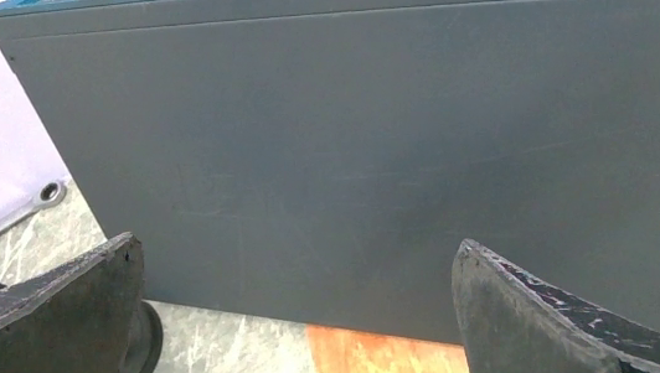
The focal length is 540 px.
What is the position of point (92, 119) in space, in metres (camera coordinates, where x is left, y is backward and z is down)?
(0.174, -0.388, -0.049)

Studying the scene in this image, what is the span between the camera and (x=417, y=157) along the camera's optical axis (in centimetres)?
32.4

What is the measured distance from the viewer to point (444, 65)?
0.28m

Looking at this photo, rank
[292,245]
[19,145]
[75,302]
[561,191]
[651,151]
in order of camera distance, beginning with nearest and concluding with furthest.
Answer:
[75,302] < [651,151] < [561,191] < [292,245] < [19,145]

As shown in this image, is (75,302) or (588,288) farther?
(588,288)

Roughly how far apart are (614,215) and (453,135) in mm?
103

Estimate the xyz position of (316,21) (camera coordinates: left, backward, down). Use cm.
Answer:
(0.7, -28.8, -8.9)

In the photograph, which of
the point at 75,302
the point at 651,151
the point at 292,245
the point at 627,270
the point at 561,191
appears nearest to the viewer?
the point at 75,302

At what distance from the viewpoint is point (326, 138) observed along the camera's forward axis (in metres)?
0.33

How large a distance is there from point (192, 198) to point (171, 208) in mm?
27

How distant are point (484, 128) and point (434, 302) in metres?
0.16

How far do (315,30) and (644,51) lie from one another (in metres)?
0.16

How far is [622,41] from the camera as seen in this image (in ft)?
0.81

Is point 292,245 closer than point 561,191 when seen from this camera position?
No

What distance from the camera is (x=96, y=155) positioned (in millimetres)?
411

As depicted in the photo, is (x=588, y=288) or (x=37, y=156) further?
(x=37, y=156)

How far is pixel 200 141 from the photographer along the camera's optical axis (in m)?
0.37

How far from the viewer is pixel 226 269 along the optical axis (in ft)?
1.48

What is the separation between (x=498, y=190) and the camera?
0.32 m

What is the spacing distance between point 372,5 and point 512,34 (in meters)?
0.07

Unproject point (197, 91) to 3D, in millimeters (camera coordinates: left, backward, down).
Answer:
(85, -342, -61)

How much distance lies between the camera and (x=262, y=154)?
1.180ft

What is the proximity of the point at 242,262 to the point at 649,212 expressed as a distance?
0.950ft
